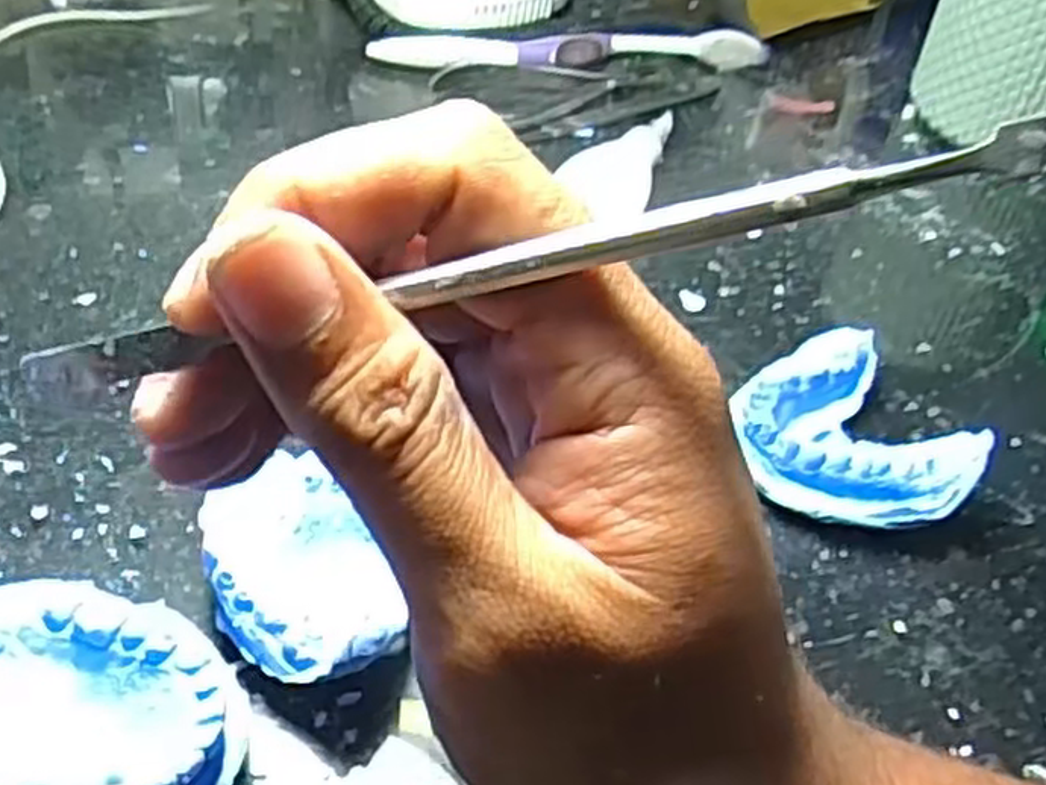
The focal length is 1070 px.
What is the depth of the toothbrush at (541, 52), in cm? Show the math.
Opposite edges: (365, 49), (769, 49)
True span parallel to the image plane ≈ 18.8 cm
Apparent span = 769 − 365 = 404 px
Distance from the camera = focal length × true span ÷ apparent span = 1070 × 18.8 ÷ 404 = 49.8 cm
